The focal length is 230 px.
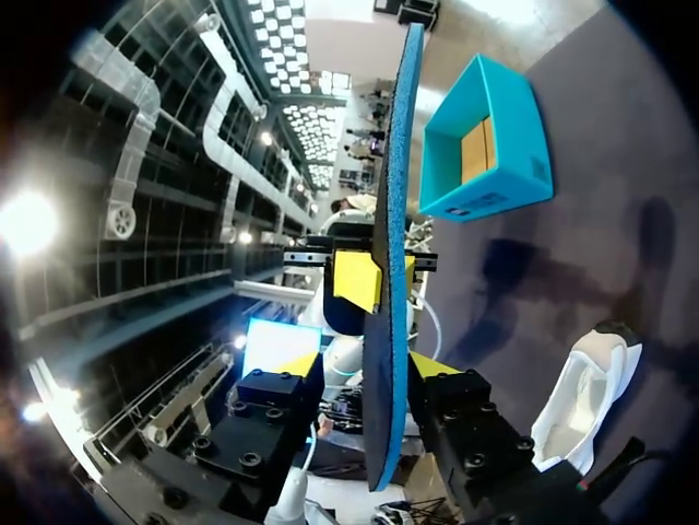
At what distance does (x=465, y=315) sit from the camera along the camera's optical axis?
565 millimetres

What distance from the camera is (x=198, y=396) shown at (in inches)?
167.05

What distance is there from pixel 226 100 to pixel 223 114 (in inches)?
16.03

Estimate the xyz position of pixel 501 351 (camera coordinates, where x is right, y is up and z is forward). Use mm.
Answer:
(282, -171, 393)

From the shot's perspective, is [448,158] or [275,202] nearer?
[448,158]

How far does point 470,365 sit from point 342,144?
7.706 m

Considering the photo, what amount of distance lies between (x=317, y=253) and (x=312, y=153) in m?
8.262

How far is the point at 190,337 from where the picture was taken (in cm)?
439.9

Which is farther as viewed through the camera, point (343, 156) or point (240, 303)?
point (343, 156)

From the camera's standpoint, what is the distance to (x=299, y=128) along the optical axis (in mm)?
6705

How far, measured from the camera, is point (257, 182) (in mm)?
6206

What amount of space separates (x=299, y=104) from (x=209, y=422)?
10.248m

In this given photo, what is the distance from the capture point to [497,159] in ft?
0.882

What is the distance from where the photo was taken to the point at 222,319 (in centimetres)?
572.3

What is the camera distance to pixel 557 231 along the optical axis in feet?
0.928

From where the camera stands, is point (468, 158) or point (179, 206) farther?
point (179, 206)

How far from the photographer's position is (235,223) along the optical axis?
6.090 m

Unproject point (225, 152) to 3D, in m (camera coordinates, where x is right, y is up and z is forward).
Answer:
(-3.534, 2.945, 4.502)

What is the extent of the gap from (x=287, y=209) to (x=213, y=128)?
4131 millimetres

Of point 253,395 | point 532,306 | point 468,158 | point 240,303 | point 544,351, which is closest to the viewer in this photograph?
point 253,395

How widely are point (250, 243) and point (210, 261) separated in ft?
5.300

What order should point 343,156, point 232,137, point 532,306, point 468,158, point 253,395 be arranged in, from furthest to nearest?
point 343,156 → point 232,137 → point 468,158 → point 532,306 → point 253,395

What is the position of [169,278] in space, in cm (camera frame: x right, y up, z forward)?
(-458.5, -22.1, 396.1)
